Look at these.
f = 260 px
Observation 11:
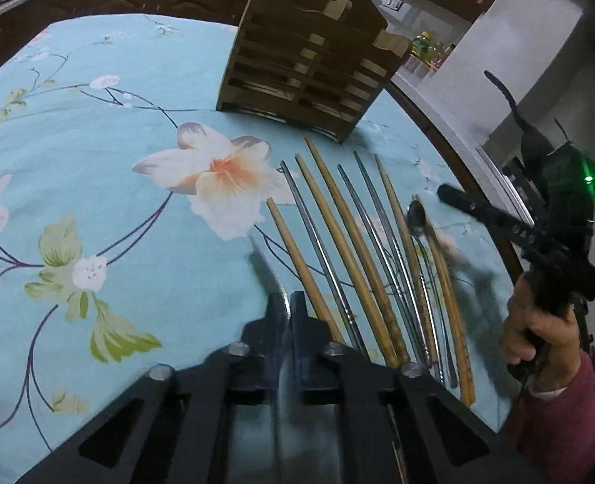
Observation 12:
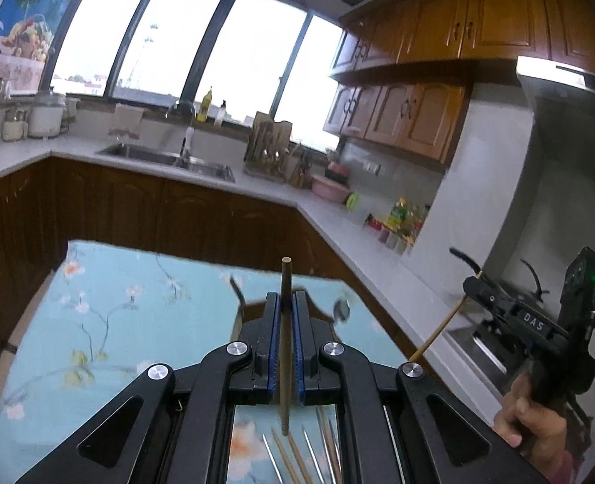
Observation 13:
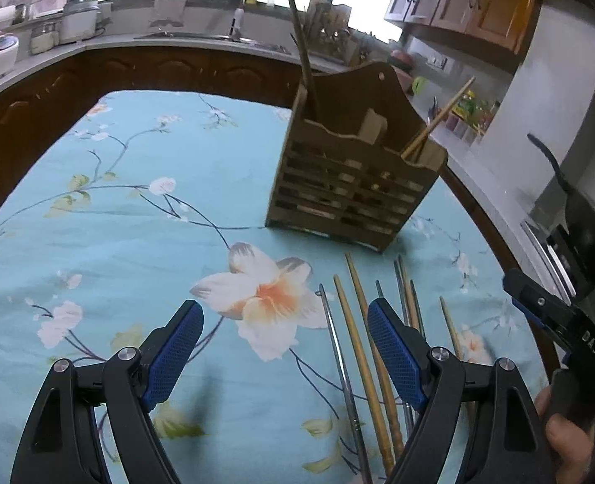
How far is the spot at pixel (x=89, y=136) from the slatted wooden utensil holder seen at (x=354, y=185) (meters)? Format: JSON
{"value_m": 0.38}

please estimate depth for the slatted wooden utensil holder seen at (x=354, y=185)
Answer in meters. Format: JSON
{"value_m": 0.22}

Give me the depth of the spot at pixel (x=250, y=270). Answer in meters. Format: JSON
{"value_m": 0.22}

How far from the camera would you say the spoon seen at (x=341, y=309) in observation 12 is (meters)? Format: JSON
{"value_m": 0.67}

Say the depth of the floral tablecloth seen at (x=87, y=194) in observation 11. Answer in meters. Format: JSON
{"value_m": 0.11}

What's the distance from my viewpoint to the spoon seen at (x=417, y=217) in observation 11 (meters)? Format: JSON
{"value_m": 0.24}

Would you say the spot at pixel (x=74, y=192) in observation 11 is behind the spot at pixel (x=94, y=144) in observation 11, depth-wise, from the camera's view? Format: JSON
{"value": false}

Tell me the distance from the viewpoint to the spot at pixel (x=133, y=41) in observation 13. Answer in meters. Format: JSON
{"value_m": 0.71}

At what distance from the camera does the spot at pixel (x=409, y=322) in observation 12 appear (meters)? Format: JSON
{"value_m": 0.61}

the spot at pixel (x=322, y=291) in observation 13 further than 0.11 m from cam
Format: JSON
{"value": true}

